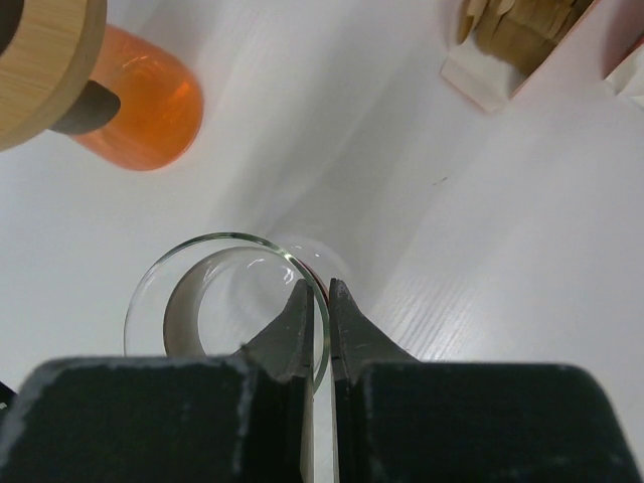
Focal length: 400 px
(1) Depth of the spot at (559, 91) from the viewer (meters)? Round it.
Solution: 0.26 m.
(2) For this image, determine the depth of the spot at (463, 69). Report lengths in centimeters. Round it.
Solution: 26 cm.
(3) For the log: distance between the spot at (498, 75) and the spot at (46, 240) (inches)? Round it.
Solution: 14 in.
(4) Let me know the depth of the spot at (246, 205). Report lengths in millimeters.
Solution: 284 mm.
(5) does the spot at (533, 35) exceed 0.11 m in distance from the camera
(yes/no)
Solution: Yes.
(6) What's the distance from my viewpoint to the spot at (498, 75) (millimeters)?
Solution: 260 mm.
